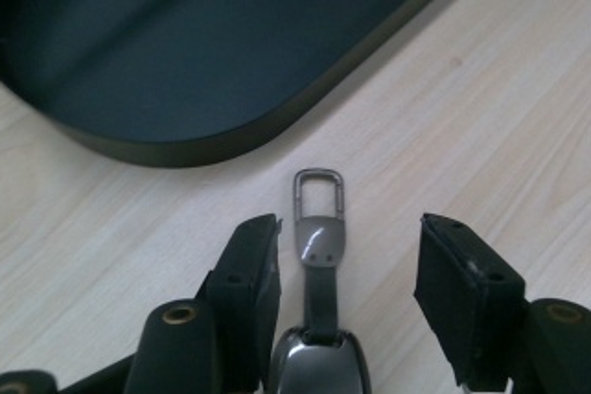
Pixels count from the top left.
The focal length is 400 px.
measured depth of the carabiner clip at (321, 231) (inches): 6
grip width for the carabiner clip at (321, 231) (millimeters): 20
